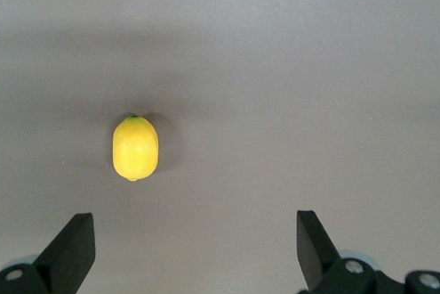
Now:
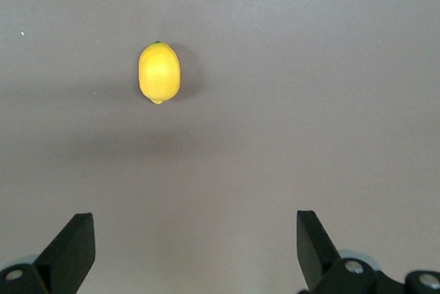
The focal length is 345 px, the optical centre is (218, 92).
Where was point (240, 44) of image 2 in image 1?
[224, 116]
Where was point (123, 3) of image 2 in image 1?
[96, 67]
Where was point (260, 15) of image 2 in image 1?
[247, 87]
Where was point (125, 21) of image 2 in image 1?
[99, 87]
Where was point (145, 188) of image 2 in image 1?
[116, 258]
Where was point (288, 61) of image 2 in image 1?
[274, 135]
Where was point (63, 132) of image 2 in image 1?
[26, 200]
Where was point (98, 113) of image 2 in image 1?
[65, 182]
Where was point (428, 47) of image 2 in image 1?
[418, 125]
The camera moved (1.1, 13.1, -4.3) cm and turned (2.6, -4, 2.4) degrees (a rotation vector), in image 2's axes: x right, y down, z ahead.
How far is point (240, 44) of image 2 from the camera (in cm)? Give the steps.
In image 1: (224, 116)
Lens distortion: small
Corrected for the turn = (224, 116) rotated by (-2.6, 4, -2.4) degrees = (250, 131)
Parallax in y = 131 - 44 = 87 px
Pixels from centre = 131 - 92 = 39 px
Depth = (focal length * move down - pixels from centre * move ahead) / parallax = (345 * 13.1 - 39 * (-4.3)) / 87 = (4519.5 - (-167.7)) / 87 = 4687.2 / 87 = 53.9 cm
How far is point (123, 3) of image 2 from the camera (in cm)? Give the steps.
In image 1: (96, 67)
Lens distortion: small
Corrected for the turn = (96, 67) rotated by (-2.6, 4, -2.4) degrees = (122, 88)
Parallax in y = 88 - 3 = 85 px
Pixels from centre = 88 - 92 = -4 px
Depth = (focal length * move down - pixels from centre * move ahead) / parallax = (345 * 13.1 - (-4) * (-4.3)) / 85 = (4519.5 - 17.2) / 85 = 4502.3 / 85 = 53.0 cm
